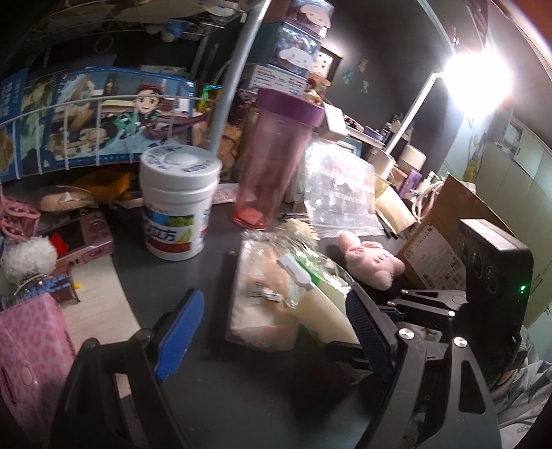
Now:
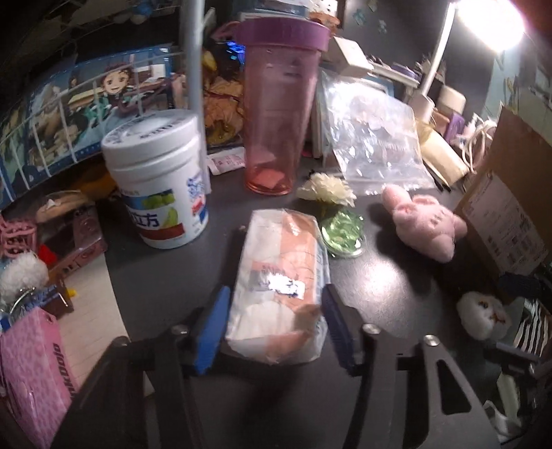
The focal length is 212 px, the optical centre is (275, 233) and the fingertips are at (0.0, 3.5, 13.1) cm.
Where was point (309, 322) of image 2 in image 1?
[289, 321]
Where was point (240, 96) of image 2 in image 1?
[237, 141]
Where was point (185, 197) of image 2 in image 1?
[199, 222]
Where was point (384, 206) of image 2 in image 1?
[339, 247]
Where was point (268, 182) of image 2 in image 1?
[250, 218]
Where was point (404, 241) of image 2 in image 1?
[352, 274]
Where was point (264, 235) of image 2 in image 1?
[253, 259]
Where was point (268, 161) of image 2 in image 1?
[254, 201]
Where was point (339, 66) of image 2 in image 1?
[321, 130]
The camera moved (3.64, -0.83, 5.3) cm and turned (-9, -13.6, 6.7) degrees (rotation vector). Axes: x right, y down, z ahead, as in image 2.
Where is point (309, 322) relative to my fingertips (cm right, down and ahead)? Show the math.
Same point in image 1: (289, 321)
Lens distortion: small
With the camera's turn undone = (289, 321) rotated by (9, 13.6, -6.7) degrees = (348, 282)
Parallax in y = 282 − 322 = -40 px
Pixels from centre = 282 − 233 = 49 px
Depth = (focal length × move down − pixels from centre × move ahead) / parallax = (212 × (-0.83) − 49 × 5.3) / (-40) = (-175.96 − 259.7) / (-40) = -435.66 / (-40) = 10.9 cm
Right of the camera ≈ 1.9 cm
Down from the camera ≈ 4.9 cm
From the fingertips = (right, down, depth) − fingertips = (1.9, 4.9, 10.9) − (0.0, 3.5, 13.1) = (1.9, 1.4, -2.2) cm
Is that point where the fingertips would close? yes
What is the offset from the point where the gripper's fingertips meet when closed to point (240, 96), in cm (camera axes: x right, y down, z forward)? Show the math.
Same point in image 1: (237, 141)
Lens distortion: significant, but it mostly cancels in the depth
With the camera's turn undone = (237, 141) rotated by (9, 13.6, -6.7) degrees = (274, 103)
Parallax in x = 274 − 240 = 34 px
Pixels from centre = 274 − 275 = -1 px
Depth = (focal length × move right − pixels from centre × move ahead) / parallax = (212 × 3.64 − (-1) × 5.3) / 34 = (771.68 − (-5.3)) / 34 = 776.98 / 34 = 22.9 cm
Right of the camera ≈ -4.4 cm
Down from the camera ≈ -17.5 cm
From the fingertips = (right, down, depth) − fingertips = (-4.4, -17.5, 22.9) − (0.0, 3.5, 13.1) = (-4.4, -21.0, 9.8) cm
Is that point where the fingertips would close? no
